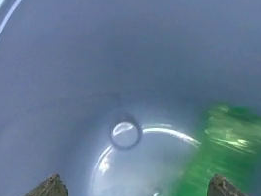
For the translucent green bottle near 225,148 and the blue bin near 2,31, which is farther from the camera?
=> translucent green bottle
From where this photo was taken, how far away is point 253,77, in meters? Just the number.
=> 0.33
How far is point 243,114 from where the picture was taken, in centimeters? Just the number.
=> 36
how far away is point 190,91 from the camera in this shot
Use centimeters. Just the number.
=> 39
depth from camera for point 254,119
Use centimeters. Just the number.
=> 36
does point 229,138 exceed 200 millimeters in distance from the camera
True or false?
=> True.
